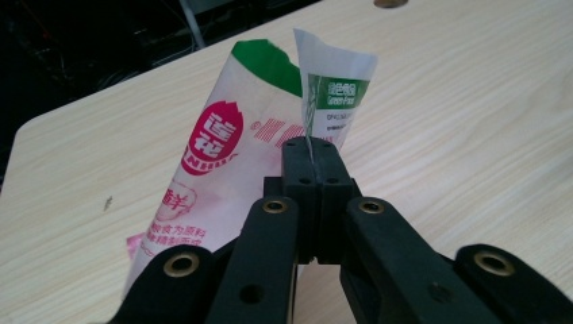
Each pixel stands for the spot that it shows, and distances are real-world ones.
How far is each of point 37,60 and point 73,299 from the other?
165.7 centimetres

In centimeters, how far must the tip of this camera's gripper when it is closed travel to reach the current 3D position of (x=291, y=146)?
1.2

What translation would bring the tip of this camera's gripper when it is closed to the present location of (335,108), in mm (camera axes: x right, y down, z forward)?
(11, -25, 15)

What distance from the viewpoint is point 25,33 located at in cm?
139.8

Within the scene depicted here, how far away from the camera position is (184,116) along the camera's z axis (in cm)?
34.1

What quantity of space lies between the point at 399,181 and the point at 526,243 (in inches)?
3.51

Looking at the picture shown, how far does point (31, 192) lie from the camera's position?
0.992 feet

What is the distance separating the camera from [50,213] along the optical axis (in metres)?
0.28

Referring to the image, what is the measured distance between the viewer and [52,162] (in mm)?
328

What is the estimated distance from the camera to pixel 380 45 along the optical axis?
0.37m

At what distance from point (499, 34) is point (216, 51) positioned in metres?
0.36

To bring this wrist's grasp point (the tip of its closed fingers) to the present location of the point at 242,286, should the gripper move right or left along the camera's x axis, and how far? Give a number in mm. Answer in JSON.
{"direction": "left", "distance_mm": 18}

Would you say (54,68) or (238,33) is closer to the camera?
(54,68)

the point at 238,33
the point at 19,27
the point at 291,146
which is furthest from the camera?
the point at 238,33

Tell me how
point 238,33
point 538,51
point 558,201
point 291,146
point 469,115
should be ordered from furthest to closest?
1. point 238,33
2. point 538,51
3. point 469,115
4. point 558,201
5. point 291,146

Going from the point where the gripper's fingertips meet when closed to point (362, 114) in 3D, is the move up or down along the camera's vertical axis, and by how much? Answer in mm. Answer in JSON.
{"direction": "up", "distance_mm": 50}

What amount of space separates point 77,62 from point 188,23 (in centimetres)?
66.4

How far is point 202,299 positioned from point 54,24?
1.94m

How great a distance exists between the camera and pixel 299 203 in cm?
8.5

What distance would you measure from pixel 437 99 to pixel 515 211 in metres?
0.13

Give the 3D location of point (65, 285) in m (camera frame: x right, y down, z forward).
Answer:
(-0.173, 0.097, 0.227)

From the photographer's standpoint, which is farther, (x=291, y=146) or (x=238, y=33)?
(x=238, y=33)

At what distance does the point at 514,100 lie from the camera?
272 millimetres

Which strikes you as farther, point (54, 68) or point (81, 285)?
point (54, 68)

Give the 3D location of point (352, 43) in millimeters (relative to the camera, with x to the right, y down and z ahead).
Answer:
(85, -154, 381)

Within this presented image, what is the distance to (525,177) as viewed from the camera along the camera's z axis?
0.22 meters

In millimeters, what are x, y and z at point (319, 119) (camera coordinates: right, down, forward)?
(14, -18, 125)
